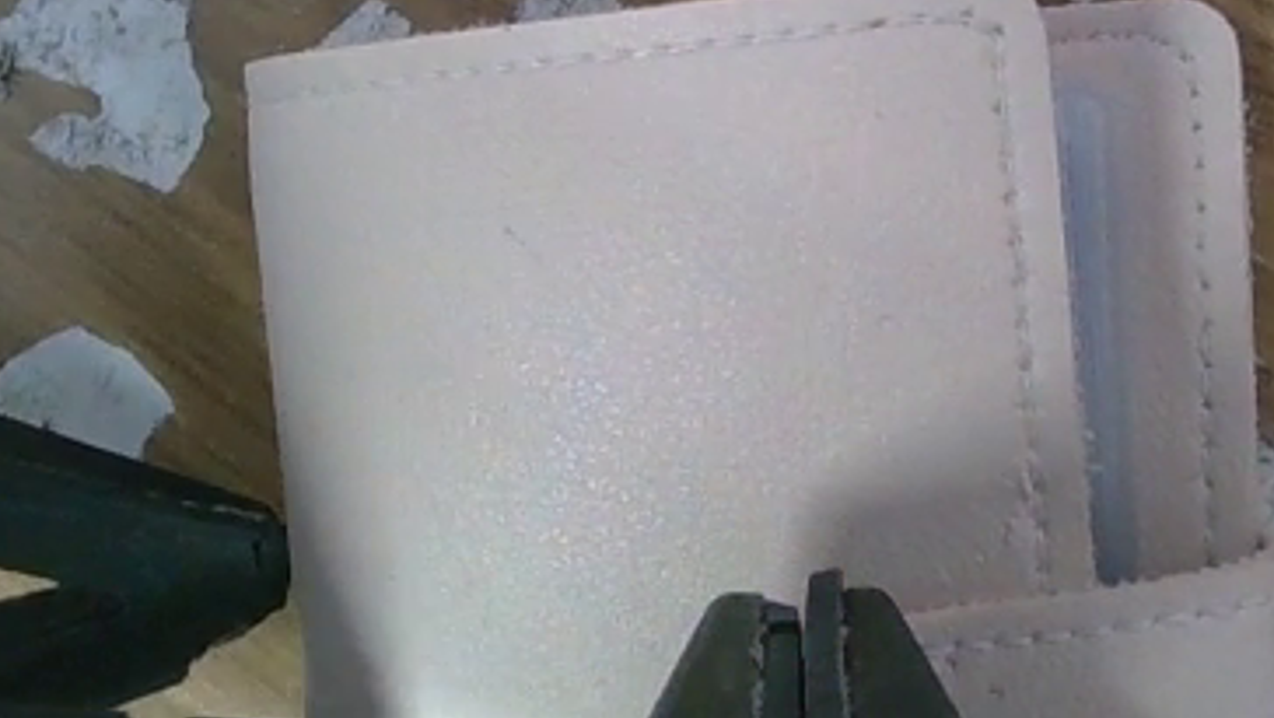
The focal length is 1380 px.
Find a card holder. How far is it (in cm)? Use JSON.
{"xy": [652, 404], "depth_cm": 10.1}
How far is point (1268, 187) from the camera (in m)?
0.10
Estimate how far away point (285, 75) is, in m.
0.11
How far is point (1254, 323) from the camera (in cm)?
10.5
